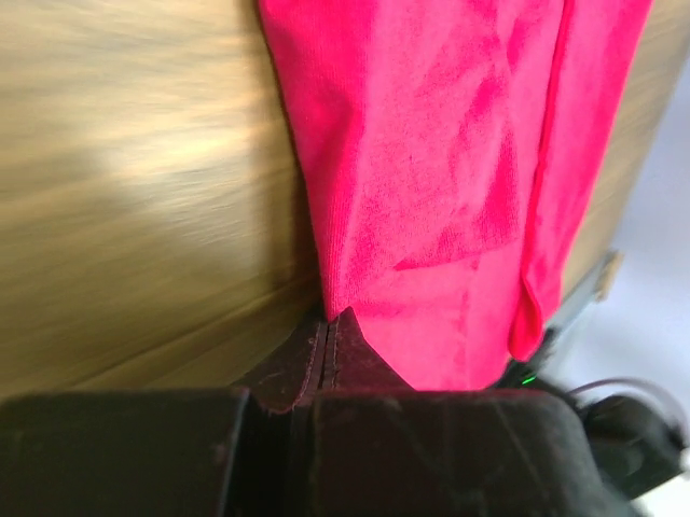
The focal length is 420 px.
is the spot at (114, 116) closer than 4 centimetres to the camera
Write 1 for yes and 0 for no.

0

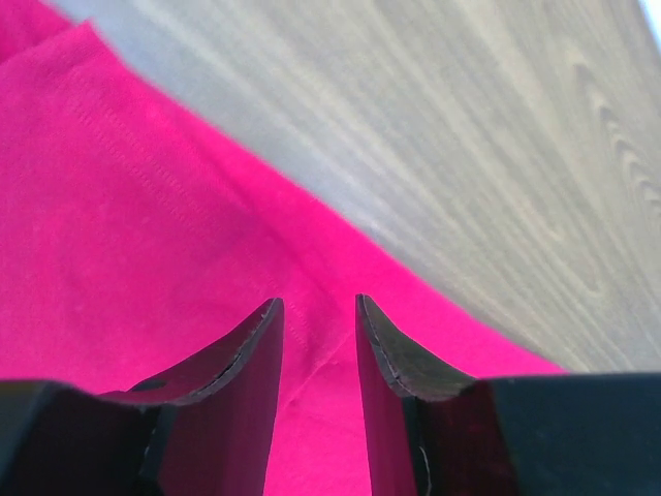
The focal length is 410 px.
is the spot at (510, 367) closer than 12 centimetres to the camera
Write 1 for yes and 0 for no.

0

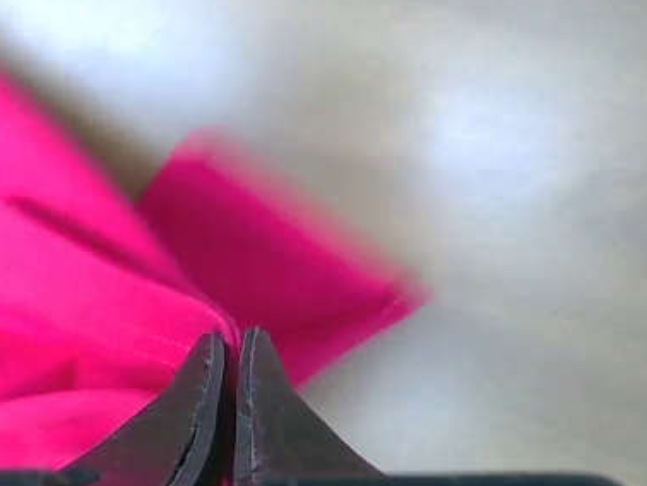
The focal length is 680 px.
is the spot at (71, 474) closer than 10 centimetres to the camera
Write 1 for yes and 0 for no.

1

